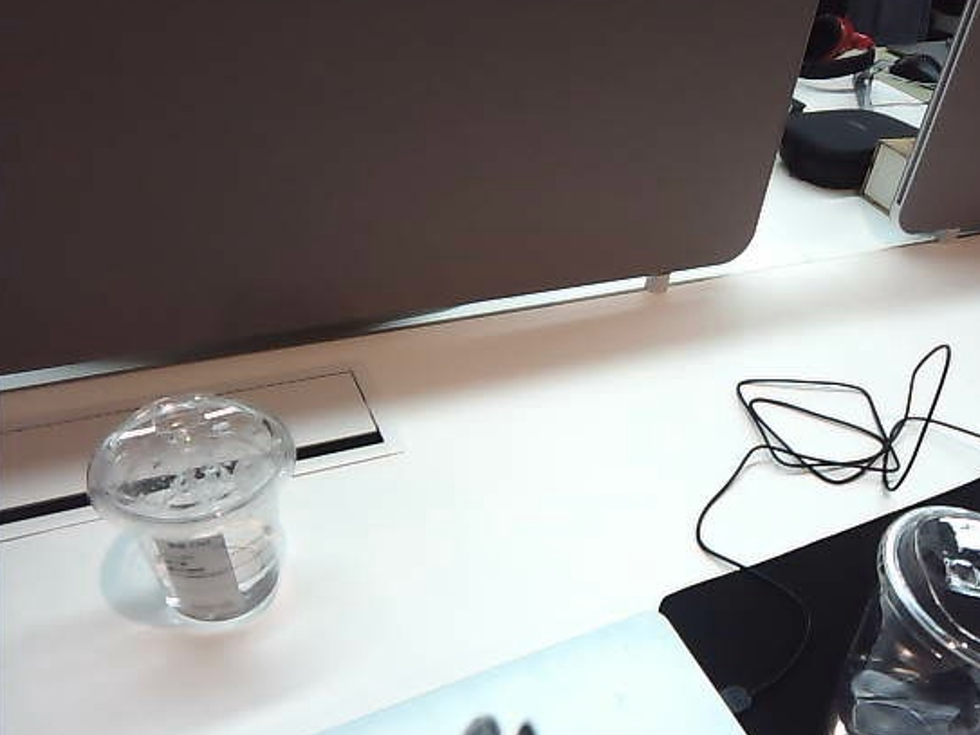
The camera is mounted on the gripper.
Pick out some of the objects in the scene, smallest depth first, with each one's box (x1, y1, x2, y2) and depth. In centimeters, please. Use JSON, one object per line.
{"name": "clear plastic cup", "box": [88, 395, 296, 621], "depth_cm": 41.3}
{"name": "cardboard box", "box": [863, 137, 915, 213], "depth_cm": 103.5}
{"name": "red black headphones", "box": [800, 14, 875, 79], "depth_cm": 147.3}
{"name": "black computer mouse", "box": [890, 54, 942, 83], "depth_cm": 148.0}

